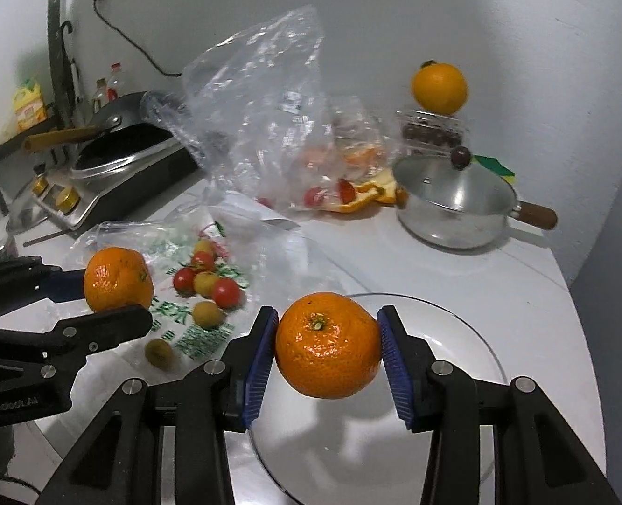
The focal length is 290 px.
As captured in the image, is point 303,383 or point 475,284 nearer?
point 303,383

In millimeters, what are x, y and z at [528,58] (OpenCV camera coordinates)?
(423, -378, 343)

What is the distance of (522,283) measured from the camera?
10.44 inches

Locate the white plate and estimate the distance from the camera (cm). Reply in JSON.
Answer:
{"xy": [476, 352], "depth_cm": 18.3}

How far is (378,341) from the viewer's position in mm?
107

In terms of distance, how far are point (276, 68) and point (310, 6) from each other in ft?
0.367

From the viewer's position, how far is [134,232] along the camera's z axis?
317mm

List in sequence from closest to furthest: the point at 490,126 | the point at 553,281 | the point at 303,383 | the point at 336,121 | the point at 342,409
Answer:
the point at 303,383
the point at 342,409
the point at 553,281
the point at 336,121
the point at 490,126

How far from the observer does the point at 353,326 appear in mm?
104

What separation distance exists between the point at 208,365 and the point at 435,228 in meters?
0.287

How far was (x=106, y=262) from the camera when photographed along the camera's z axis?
0.122 metres

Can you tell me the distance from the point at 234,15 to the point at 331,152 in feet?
1.589

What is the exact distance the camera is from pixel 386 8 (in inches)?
15.48

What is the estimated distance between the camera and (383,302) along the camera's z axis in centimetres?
22.8

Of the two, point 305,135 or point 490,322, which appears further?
point 305,135

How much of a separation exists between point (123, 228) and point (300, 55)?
31.2 centimetres

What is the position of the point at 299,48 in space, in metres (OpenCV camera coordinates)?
(-0.018, -0.257, 0.299)

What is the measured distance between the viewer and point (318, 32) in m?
0.296
